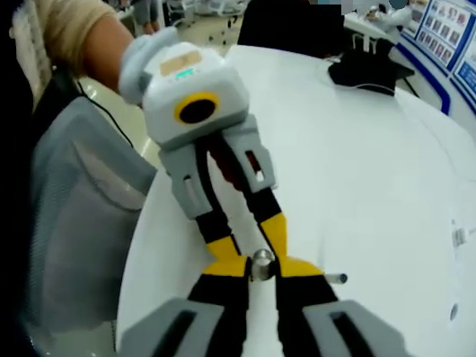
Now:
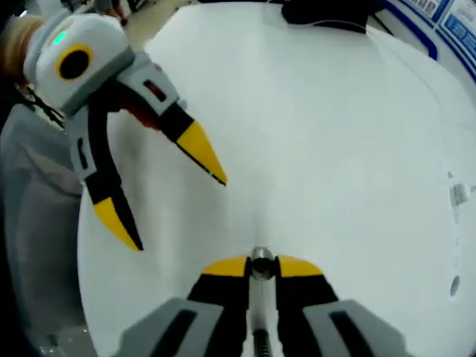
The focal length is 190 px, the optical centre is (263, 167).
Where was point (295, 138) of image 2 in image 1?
[345, 191]
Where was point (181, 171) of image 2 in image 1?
hidden
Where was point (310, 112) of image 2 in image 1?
[355, 171]
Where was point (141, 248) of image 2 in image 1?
hidden
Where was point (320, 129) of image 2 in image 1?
[362, 185]
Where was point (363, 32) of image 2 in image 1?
[392, 95]
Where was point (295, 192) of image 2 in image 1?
[345, 233]
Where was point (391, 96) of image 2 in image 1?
[412, 158]
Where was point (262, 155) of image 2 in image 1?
[322, 202]
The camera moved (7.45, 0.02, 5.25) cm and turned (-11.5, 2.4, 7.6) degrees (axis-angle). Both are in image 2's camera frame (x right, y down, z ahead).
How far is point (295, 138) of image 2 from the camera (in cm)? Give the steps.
Same point in image 1: (345, 191)
Lens distortion: too large to triangulate
Depth ≈ 21.5 cm
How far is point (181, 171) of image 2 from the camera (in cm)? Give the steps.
Same point in image 1: hidden, so can't triangulate
Depth ≈ 19.0 cm
